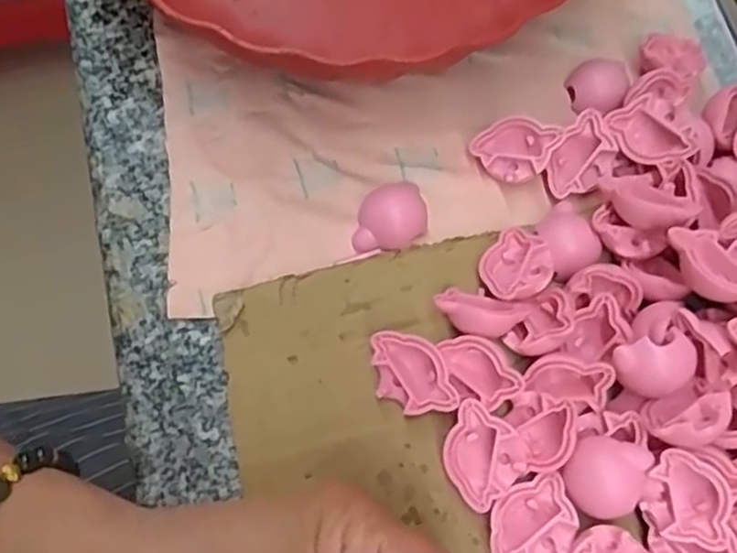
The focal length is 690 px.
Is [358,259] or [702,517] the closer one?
[702,517]

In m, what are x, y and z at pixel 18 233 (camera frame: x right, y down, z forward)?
(-0.658, -0.082, 1.301)

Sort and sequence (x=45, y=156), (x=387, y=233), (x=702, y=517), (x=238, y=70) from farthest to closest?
(x=45, y=156) > (x=238, y=70) > (x=387, y=233) > (x=702, y=517)

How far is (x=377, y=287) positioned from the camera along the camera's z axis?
0.28 m

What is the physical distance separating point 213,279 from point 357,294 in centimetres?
5.8

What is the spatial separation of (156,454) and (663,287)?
201 mm

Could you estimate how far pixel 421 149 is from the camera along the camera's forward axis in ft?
1.01

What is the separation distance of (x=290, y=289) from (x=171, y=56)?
12.4 cm

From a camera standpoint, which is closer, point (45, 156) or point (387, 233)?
point (387, 233)

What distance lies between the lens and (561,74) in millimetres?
321

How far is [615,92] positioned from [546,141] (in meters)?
0.04

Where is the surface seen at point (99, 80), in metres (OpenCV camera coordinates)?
(-0.120, -0.088, 0.308)

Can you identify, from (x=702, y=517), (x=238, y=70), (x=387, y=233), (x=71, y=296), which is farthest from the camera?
(x=71, y=296)

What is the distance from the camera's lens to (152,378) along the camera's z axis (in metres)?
0.27

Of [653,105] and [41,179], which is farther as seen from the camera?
[41,179]

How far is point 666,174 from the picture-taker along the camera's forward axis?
276mm

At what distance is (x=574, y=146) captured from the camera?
0.980 ft

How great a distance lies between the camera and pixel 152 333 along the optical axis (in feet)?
0.90

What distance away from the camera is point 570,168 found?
0.30m

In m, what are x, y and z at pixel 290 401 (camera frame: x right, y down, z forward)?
(-0.030, 0.048, 0.267)

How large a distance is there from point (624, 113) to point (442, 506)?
176 millimetres

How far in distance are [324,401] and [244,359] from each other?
35 millimetres

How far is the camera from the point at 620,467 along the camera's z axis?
24.2 centimetres
